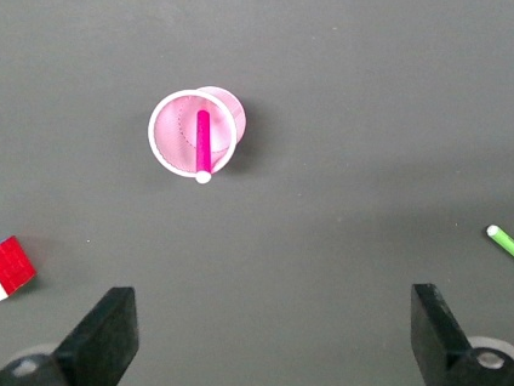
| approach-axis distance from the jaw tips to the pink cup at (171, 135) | 363 mm. |
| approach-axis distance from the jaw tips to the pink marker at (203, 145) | 327 mm. |
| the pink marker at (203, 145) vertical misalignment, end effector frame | Up 27 mm. |
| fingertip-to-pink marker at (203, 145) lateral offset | Left 97 mm. |
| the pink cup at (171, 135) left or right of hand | Left. |
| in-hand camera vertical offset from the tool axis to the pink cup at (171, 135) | Up 34 mm. |
